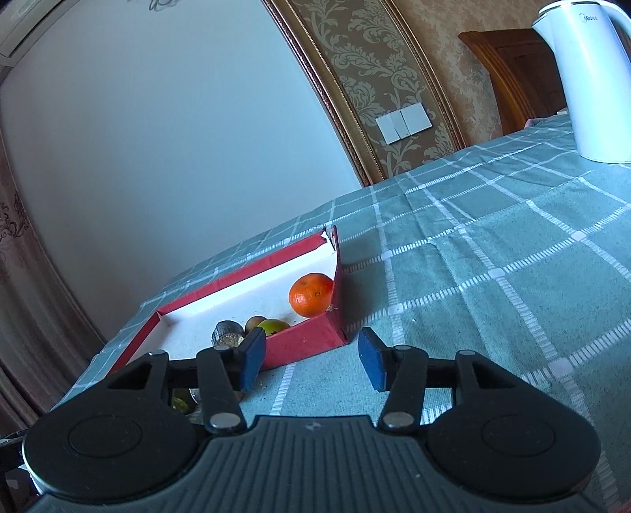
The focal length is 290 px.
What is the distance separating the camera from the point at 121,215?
0.899 meters

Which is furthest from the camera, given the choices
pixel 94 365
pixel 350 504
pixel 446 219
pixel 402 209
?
pixel 94 365

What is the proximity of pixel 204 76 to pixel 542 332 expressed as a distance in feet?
3.399

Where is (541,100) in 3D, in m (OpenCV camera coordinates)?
(0.870, -0.617, 0.733)

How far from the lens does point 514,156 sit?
0.399 metres

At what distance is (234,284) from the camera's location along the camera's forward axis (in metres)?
0.414

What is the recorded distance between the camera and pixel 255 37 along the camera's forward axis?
2.415ft

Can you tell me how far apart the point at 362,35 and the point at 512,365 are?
3.188 ft

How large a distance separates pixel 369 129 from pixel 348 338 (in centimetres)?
76.1

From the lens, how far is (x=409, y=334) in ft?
0.638

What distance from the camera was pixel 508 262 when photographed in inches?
8.01

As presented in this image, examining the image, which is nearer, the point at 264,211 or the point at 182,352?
the point at 182,352

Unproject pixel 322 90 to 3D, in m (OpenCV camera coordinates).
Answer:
(0.030, -0.504, 0.757)

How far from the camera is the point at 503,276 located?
193 millimetres

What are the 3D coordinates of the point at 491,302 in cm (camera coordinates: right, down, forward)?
(12.6, 2.7, 17.8)

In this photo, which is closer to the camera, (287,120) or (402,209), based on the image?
(402,209)

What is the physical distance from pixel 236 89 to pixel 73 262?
92.1 cm

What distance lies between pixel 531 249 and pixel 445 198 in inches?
7.92

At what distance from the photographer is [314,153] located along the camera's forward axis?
2.923 ft

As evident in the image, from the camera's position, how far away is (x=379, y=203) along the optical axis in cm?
49.4

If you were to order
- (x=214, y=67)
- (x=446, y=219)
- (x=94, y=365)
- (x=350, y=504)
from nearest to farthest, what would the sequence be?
(x=350, y=504)
(x=446, y=219)
(x=94, y=365)
(x=214, y=67)

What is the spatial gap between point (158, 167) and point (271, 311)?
2.658ft

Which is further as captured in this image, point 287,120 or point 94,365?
point 287,120
